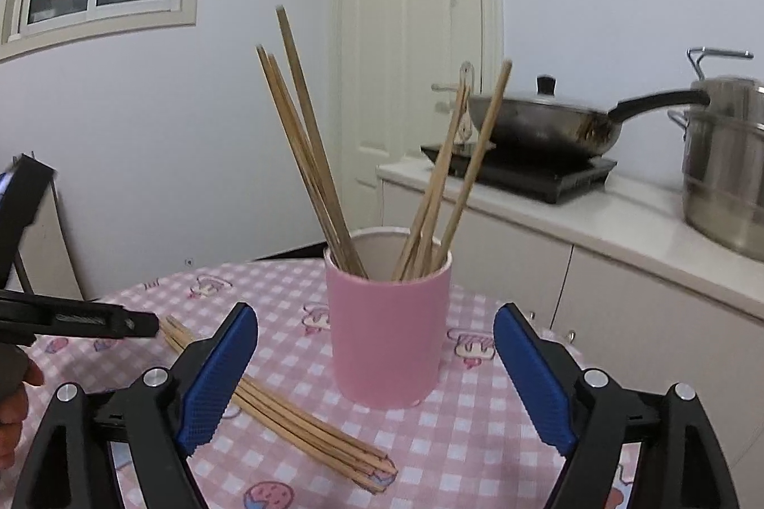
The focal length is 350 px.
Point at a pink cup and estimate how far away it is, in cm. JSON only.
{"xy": [387, 327], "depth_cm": 19.2}
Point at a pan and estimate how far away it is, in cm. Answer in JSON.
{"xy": [546, 123], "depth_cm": 48.8}
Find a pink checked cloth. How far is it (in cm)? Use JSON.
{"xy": [477, 474], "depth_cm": 16.1}
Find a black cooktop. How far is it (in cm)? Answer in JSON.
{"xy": [531, 175], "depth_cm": 46.2}
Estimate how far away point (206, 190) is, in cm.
143.8
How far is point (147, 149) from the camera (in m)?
1.231
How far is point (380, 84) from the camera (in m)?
1.341
